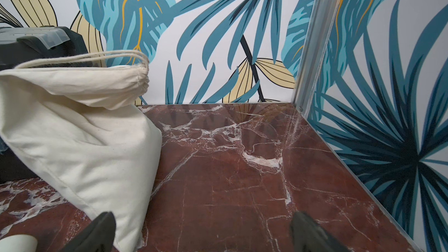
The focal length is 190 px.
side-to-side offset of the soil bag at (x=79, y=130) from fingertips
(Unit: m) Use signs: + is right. -0.126
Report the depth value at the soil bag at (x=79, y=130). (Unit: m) 0.189
